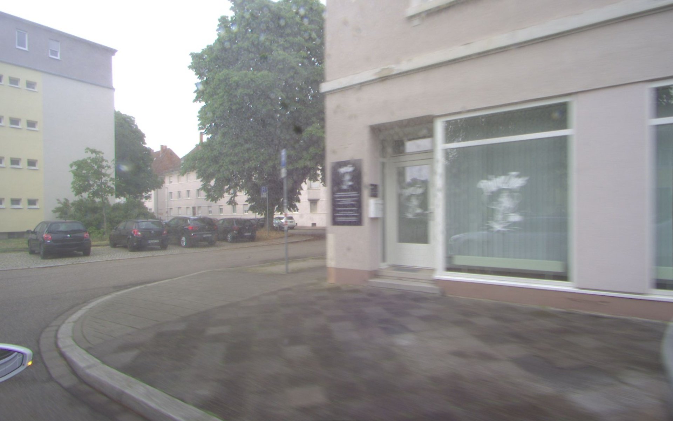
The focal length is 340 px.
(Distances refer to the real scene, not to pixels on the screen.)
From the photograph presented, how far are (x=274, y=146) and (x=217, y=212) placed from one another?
122ft

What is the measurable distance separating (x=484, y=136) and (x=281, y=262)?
7.17 metres

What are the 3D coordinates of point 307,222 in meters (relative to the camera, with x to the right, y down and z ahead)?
(-3.77, 0.75, 45.00)

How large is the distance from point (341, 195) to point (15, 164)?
2948 centimetres

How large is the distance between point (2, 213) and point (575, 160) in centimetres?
3286

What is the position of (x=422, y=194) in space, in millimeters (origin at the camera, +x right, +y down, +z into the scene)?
(1725, -438, 6963)

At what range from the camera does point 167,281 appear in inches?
302

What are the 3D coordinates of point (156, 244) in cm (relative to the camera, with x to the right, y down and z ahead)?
(-972, 144, 1857)

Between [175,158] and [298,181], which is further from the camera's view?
[175,158]

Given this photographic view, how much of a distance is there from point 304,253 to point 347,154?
7.57m

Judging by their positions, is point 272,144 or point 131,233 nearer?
point 131,233

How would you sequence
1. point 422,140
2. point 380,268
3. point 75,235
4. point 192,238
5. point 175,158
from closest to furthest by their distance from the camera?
point 380,268, point 422,140, point 75,235, point 192,238, point 175,158

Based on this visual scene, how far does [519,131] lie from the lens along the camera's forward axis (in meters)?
5.49

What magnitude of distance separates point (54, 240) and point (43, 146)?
17147 millimetres

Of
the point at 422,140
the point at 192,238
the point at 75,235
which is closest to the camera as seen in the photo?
the point at 422,140

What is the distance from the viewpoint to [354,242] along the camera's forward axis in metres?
6.80

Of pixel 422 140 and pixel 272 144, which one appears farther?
pixel 272 144

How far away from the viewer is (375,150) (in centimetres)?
680

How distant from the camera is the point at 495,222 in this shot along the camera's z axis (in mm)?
5659

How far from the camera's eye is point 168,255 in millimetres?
13887

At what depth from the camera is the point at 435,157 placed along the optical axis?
6709mm

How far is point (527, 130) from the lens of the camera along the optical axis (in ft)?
17.8

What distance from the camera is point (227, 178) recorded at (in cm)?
2490
